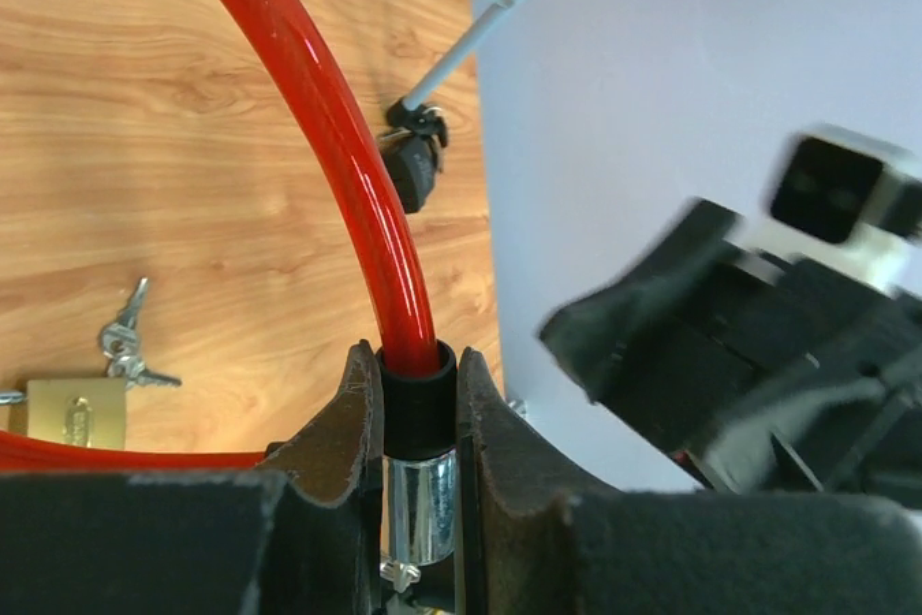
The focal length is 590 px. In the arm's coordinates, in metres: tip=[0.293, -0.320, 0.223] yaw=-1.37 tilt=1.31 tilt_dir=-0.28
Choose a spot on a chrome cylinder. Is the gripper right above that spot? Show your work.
Chrome cylinder: at (422, 479)
Where the gripper would land: (1, 360)
Gap right in the image: about -0.015 m (as if seen from straight overhead; perspective puts the point's pixel right of the landing spot)
Gap up in the image: about -0.025 m
Image right, in the arm's axes = (cos(yaw), sin(yaw)) = (cos(-1.37), sin(-1.37)) = (0.199, -0.980)
Image up, in the arm's axes = (-sin(yaw), cos(yaw)) = (0.980, 0.199)
Move = gap right * image right + gap up * image up = -0.015 * (0.199, -0.980) + (-0.025) * (0.980, 0.199) = (-0.027, 0.010) m
Target = tip + move = (0.293, -0.320) + (-0.027, 0.010) = (0.266, -0.310) m
Length of the move = sqrt((-0.027)^2 + 0.010^2) = 0.029 m
Lined up (within 0.02 m)? 0.029 >= 0.02, so no
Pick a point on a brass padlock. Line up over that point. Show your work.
Brass padlock: at (73, 413)
Where the gripper would land: (1, 360)
Gap right in the image: about 0.025 m
Gap up in the image: about -0.022 m
Image right, in the arm's axes = (cos(yaw), sin(yaw)) = (cos(-1.37), sin(-1.37)) = (0.199, -0.980)
Image up, in the arm's axes = (-sin(yaw), cos(yaw)) = (0.980, 0.199)
Move = gap right * image right + gap up * image up = 0.025 * (0.199, -0.980) + (-0.022) * (0.980, 0.199) = (-0.017, -0.029) m
Target = tip + move = (0.293, -0.320) + (-0.017, -0.029) = (0.276, -0.349) m
Length of the move = sqrt((-0.017)^2 + (-0.029)^2) = 0.034 m
Lined up to begin with (within 0.02 m)? 0.034 >= 0.02, so no
